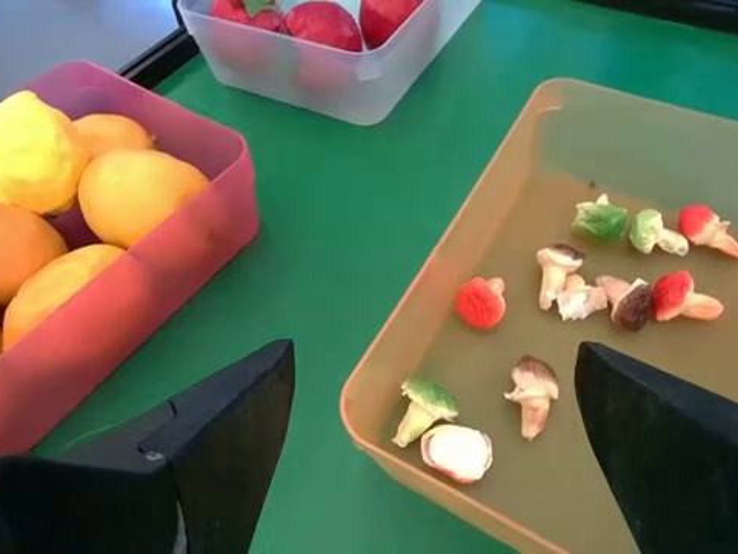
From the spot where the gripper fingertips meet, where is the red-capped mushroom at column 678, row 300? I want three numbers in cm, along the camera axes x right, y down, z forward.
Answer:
(15.3, -0.8, 15.8)
